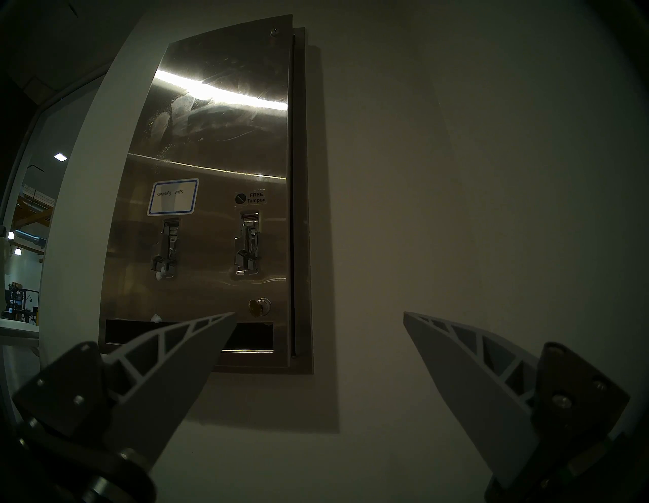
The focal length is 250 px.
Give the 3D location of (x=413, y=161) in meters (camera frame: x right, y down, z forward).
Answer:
(0.154, -0.146, 0.397)

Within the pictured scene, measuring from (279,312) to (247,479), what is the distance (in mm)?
256

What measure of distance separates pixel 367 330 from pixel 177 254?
287 mm

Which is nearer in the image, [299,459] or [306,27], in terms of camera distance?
[299,459]

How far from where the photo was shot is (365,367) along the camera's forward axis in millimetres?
324

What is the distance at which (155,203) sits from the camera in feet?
1.180

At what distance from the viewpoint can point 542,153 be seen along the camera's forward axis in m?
0.376

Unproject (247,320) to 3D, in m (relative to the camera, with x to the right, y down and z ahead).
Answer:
(-0.091, 0.089, 0.303)

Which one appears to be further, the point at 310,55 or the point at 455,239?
the point at 310,55

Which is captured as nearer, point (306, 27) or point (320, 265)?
point (320, 265)

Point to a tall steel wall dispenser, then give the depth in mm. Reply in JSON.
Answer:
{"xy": [217, 140], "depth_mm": 376}

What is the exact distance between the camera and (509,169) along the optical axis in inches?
14.77

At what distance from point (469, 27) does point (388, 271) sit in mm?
649

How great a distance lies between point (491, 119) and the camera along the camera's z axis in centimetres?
40.3

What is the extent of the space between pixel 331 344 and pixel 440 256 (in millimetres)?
203

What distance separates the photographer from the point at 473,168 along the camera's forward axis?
38.2 cm

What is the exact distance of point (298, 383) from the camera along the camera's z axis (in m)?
0.327

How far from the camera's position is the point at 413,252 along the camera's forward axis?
0.359m
